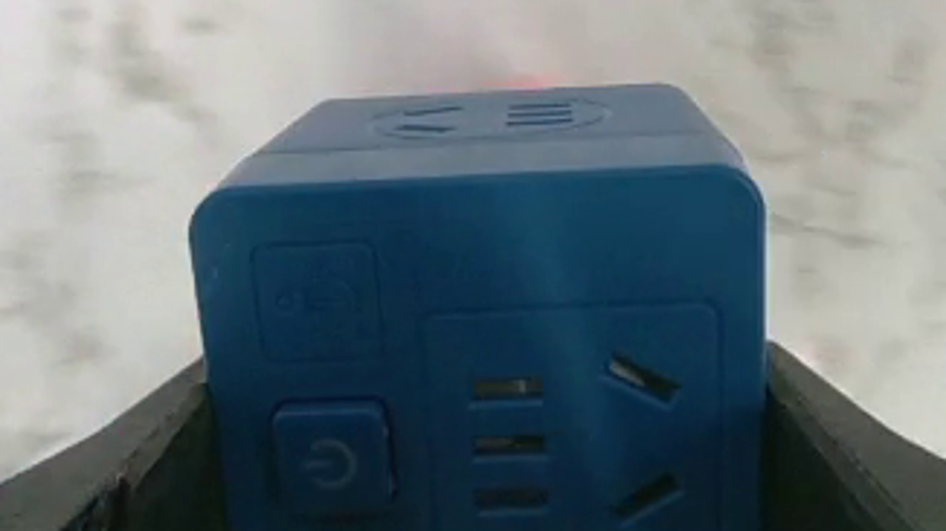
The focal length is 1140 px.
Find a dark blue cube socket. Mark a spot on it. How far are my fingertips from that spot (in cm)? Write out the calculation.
Where the fingertips would meet: pixel (500, 373), depth ≈ 14.9 cm
Dark blue cube socket: pixel (486, 326), depth ≈ 11.8 cm
Forward = object depth − fingertip depth = 11.8 − 14.9 = -3.1 cm
Right of the fingertips ≈ -0.1 cm
Down from the fingertips ≈ -0.9 cm
Straight-line distance = √(forward² + right² + down²) = √((-3.1)² + (-0.1)² + (-0.9)²) = 3.2 cm
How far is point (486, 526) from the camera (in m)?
0.121
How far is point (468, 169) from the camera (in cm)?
11.8
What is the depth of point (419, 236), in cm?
11.6
